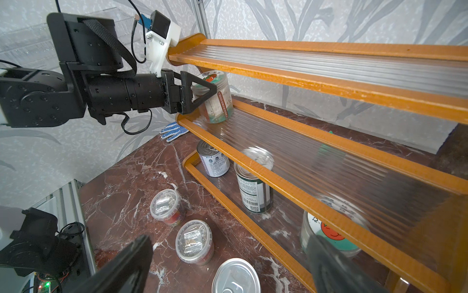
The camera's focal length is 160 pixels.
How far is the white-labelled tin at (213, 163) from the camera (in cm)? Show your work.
Physical size ≈ 10.0 cm
Edge pixels: (197, 152), (226, 172)
Size in the image = √((226 − 197)² + (172 − 152)²) = 35 px
Depth = focal length × physical size ÷ size in the image = 160 × 10.0 ÷ 35 = 45.7 cm
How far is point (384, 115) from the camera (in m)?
0.460
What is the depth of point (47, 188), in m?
0.573
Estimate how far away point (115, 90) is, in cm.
25.6
